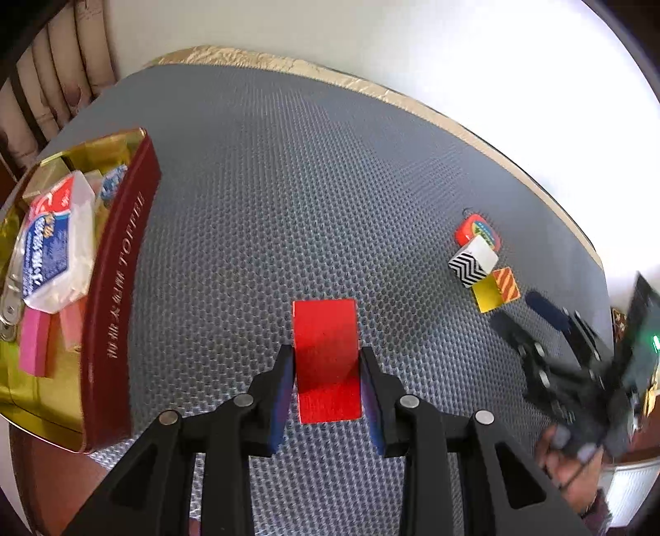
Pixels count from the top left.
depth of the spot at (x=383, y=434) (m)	0.067
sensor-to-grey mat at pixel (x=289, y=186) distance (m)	0.208
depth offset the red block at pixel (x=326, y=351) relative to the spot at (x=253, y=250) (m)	-0.067
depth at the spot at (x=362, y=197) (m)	0.220
